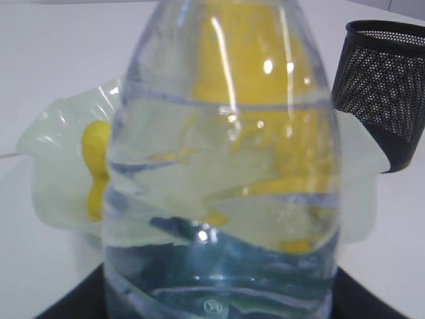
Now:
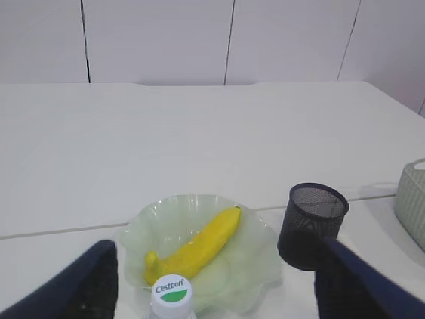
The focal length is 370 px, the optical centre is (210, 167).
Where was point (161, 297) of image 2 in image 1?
out of view
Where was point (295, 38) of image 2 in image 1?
out of view
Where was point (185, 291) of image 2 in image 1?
out of view
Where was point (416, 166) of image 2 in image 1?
out of view
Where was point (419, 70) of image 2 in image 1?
out of view
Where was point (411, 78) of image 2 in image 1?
out of view
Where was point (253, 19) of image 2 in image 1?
out of view
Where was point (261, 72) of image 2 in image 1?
out of view
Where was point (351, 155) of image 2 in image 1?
hidden
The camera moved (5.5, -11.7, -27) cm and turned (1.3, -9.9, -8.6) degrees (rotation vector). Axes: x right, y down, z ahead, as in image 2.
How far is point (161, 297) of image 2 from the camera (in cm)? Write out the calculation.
In image 1: out of view, so can't triangulate
Estimated depth: about 28.8 cm
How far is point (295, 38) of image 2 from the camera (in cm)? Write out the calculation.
In image 1: out of view, so can't triangulate
Estimated depth: about 112.7 cm
